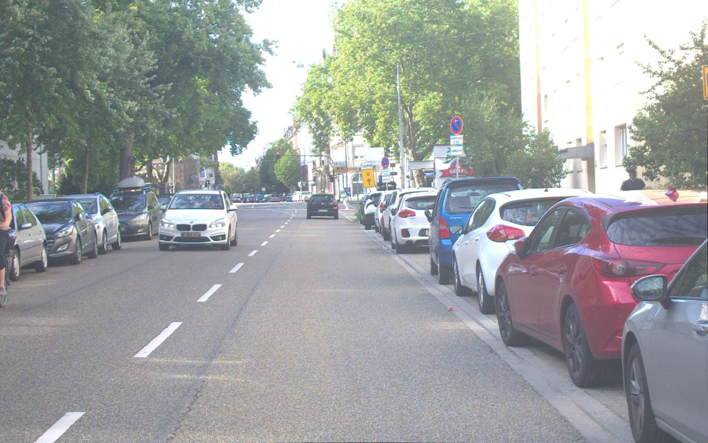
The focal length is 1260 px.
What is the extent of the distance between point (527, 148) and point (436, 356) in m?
53.4

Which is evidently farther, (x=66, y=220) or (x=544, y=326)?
(x=66, y=220)

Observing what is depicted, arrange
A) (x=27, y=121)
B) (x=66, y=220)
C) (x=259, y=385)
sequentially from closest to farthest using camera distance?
(x=259, y=385)
(x=66, y=220)
(x=27, y=121)

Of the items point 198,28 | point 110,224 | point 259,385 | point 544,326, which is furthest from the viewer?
point 198,28

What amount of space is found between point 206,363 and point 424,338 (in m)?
2.76

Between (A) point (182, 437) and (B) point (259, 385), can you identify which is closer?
(A) point (182, 437)

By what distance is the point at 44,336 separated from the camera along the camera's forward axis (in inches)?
524

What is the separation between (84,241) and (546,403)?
1900cm

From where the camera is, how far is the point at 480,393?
378 inches

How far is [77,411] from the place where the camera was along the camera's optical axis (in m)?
8.87

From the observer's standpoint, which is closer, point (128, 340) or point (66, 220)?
point (128, 340)

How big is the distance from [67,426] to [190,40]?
2292 inches

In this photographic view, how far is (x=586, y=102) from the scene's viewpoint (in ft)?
180

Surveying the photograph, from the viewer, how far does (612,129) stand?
47884 millimetres

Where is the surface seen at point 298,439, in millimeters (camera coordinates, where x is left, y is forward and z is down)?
(335, 7965, 1391)

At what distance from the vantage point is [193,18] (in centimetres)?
6371

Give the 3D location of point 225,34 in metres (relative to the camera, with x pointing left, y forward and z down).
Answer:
(6.38, 64.04, -9.16)

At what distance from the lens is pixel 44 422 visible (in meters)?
8.53

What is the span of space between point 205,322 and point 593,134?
39.6 meters

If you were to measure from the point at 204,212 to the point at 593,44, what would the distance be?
24.6 m

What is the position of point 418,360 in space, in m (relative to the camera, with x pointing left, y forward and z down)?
(-0.61, 11.52, 1.30)

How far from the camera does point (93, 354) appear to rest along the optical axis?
11.9 metres

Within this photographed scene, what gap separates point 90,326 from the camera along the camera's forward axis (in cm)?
1435
